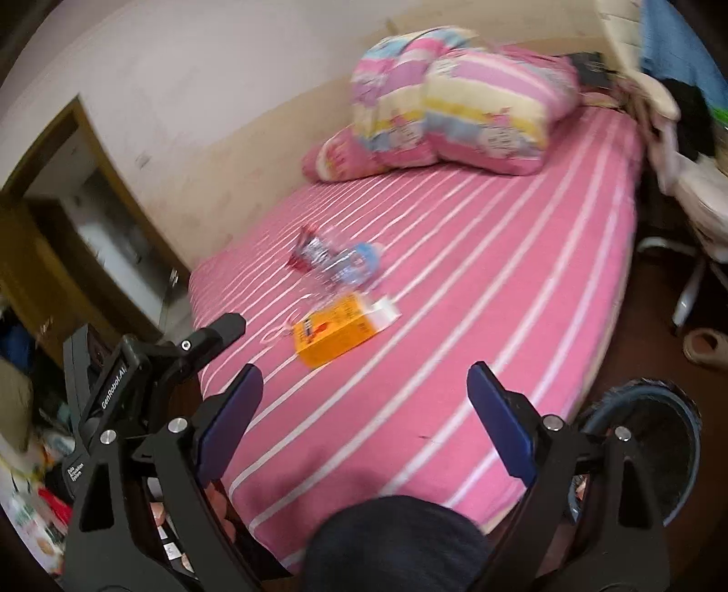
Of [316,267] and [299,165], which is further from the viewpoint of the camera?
[299,165]

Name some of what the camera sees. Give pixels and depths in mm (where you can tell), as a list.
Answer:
- orange carton (335, 330): 374 mm
- trash bin (660, 456)
- clear plastic bottle (346, 269)
- striped bed (523, 292): 329 mm
- wrapper (307, 253): 496 mm

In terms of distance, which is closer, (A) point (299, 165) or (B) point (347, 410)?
(B) point (347, 410)

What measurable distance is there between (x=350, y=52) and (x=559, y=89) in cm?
189.2

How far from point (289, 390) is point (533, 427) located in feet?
1.194

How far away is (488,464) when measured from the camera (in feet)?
0.765

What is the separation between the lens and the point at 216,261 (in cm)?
116.2

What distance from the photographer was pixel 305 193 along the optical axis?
4.291 ft

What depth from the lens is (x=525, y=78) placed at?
0.436 meters

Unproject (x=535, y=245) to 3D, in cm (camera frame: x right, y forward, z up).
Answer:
(25.9, 36.7, 7.2)

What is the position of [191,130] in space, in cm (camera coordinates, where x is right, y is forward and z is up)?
(-105.9, 126.4, 99.0)

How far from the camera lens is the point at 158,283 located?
3.214 m

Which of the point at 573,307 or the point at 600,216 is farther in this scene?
the point at 600,216

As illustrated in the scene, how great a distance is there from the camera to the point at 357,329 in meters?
0.379

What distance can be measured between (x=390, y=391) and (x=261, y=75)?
2.029 metres

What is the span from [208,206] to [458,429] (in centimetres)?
176.0

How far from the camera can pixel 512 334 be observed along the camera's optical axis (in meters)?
0.304

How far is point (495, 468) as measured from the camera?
0.756 feet
